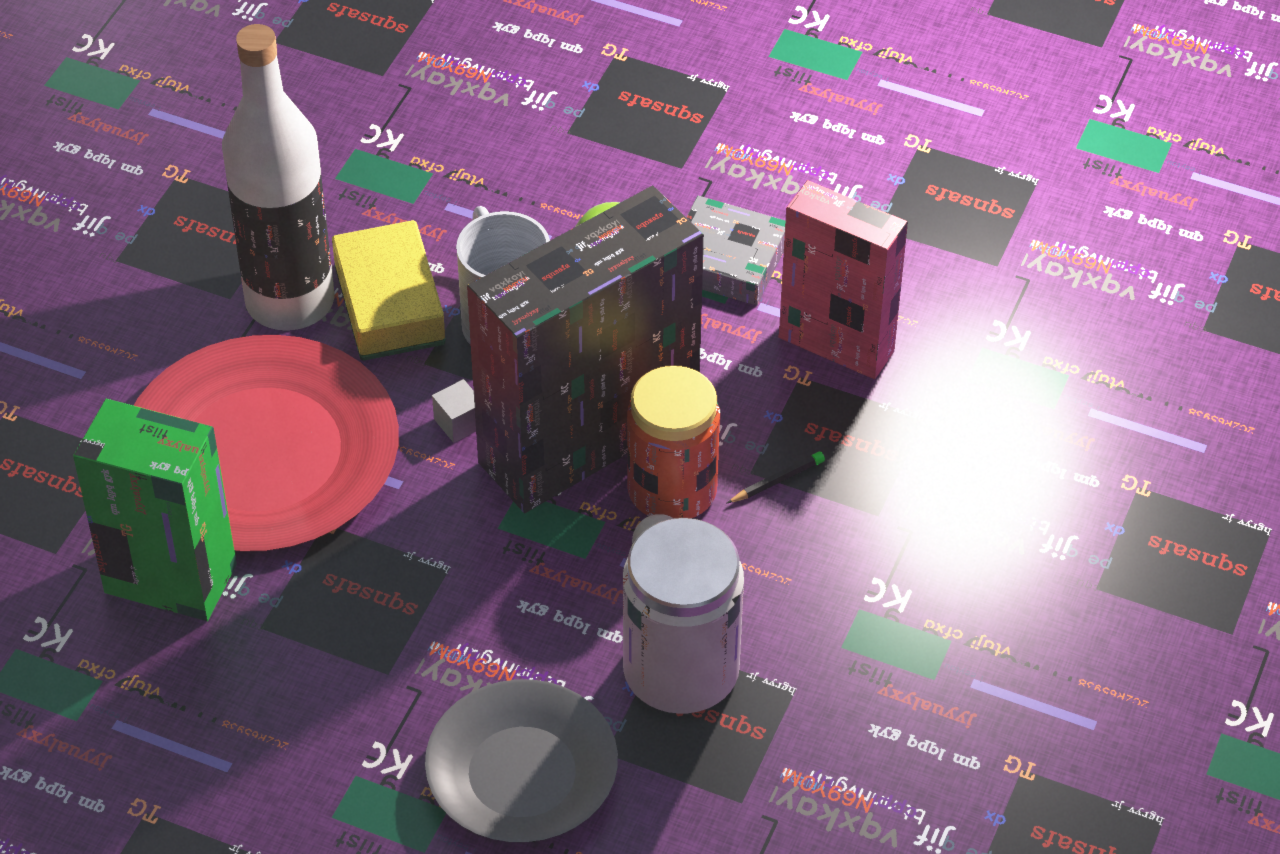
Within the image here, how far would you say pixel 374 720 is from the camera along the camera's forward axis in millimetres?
2309

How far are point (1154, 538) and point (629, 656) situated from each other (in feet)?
1.460

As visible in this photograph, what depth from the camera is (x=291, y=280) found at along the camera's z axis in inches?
98.74

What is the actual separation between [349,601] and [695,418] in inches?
12.11

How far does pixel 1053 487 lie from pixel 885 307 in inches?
7.81

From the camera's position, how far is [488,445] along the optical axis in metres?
2.426

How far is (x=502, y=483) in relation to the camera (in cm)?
244.1

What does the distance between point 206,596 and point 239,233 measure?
32.0cm

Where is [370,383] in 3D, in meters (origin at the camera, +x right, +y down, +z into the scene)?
(-0.221, -0.036, 2.500)

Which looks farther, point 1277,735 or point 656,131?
point 656,131

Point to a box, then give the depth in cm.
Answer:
(156, 508), 226.6 cm

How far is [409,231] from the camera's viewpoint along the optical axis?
2.574 metres

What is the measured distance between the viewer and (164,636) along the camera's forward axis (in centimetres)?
235.7

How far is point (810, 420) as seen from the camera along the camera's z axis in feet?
8.186

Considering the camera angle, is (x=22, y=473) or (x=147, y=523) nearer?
(x=147, y=523)

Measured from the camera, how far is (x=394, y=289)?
253.3cm

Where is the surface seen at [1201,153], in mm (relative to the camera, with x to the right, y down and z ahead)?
(496, -242, 2688)

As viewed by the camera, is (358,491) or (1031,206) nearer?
(358,491)
